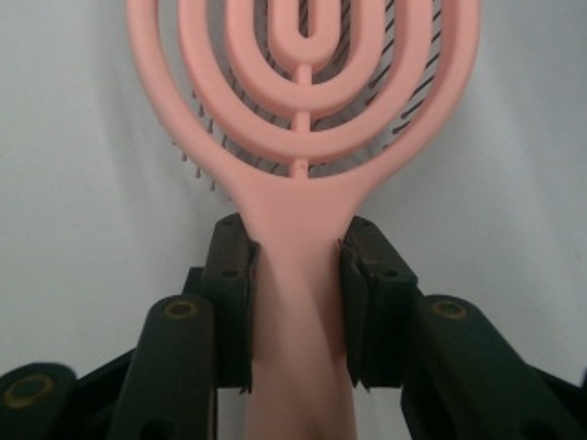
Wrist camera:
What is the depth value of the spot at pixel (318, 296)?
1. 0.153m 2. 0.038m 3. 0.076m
3. 0.076m
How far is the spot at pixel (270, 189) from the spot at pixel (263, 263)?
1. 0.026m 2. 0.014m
2. 0.014m
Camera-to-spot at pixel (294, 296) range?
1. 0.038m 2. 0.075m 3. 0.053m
2. 0.075m
